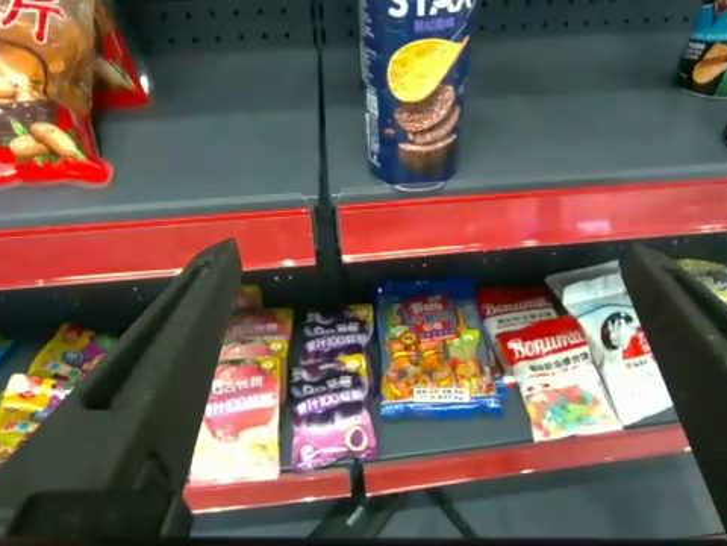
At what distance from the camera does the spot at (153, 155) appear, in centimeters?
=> 39.5 centimeters.
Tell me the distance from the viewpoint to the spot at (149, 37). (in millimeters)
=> 540 millimeters.
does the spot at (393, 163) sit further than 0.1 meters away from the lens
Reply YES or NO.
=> YES.
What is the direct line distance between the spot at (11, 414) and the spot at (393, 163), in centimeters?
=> 66.4 centimeters.
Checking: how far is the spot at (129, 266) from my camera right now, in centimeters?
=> 34.5 centimeters.
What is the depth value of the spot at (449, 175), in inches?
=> 13.3 inches.
